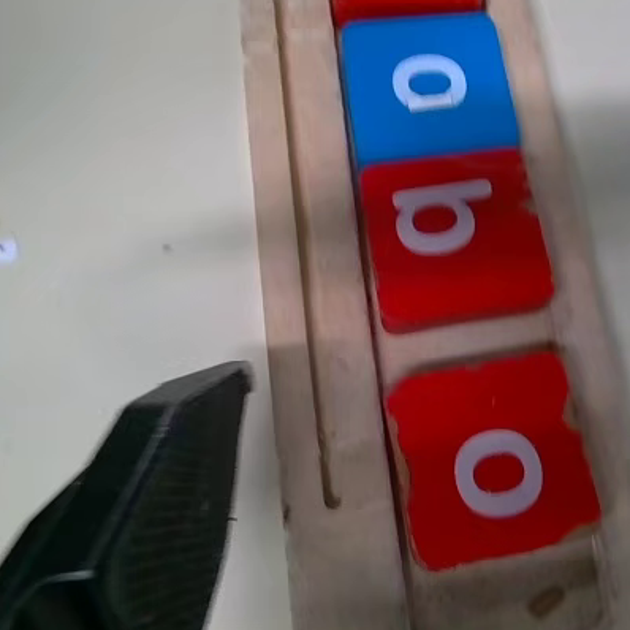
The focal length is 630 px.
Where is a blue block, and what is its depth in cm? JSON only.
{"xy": [426, 87], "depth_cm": 12.4}
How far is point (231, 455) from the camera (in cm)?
9.1
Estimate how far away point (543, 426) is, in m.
0.107
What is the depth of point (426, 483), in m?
0.103
